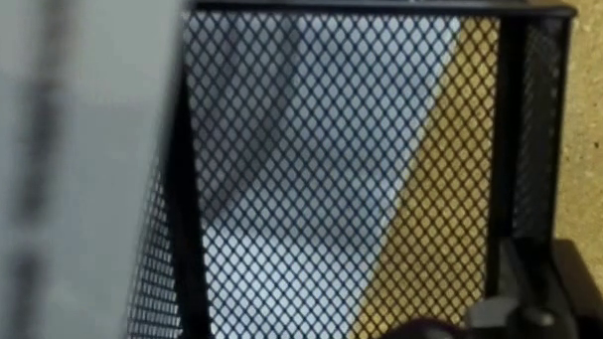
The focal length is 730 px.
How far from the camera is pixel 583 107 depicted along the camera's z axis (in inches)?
11.05

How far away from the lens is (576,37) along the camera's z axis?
273mm

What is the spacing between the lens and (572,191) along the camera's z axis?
0.963ft

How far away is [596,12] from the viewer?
0.27 metres
